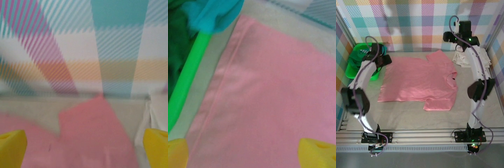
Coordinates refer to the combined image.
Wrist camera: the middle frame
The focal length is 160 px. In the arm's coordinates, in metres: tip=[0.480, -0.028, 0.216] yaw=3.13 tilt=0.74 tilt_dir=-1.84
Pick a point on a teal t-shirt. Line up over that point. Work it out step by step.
Teal t-shirt: at (215, 9)
Going straight down, the gripper lands at: (217, 134)
Offset right in the image: about -0.016 m
Offset up in the image: about 0.158 m
Image right, in the arm's axes = (cos(yaw), sin(yaw)) = (cos(3.13), sin(3.13)) = (-1.000, 0.012)
Image up, in the arm's axes = (-sin(yaw), cos(yaw)) = (-0.012, -1.000)
Move = offset right * image right + offset up * image up = -0.016 * (-1.000, 0.012) + 0.158 * (-0.012, -1.000) = (0.014, -0.158) m
New position = tip + move = (0.480, -0.028) + (0.014, -0.158) = (0.494, -0.186) m
Distance to move = sqrt(0.014^2 + (-0.158)^2) = 0.159 m
Lined up already (within 0.02 m)? 0.159 >= 0.02, so no
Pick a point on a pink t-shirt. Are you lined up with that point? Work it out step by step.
Pink t-shirt: at (284, 106)
Going straight down, the gripper lands at: (217, 134)
Offset right in the image: about 0.128 m
Offset up in the image: about 0.050 m
Image right, in the arm's axes = (cos(yaw), sin(yaw)) = (cos(3.13), sin(3.13)) = (-1.000, 0.012)
Image up, in the arm's axes = (-sin(yaw), cos(yaw)) = (-0.012, -1.000)
Move = offset right * image right + offset up * image up = 0.128 * (-1.000, 0.012) + 0.050 * (-0.012, -1.000) = (-0.129, -0.048) m
New position = tip + move = (0.480, -0.028) + (-0.129, -0.048) = (0.351, -0.076) m
Distance to move = sqrt((-0.129)^2 + (-0.048)^2) = 0.138 m
Lined up (within 0.02 m)? 0.138 >= 0.02, so no
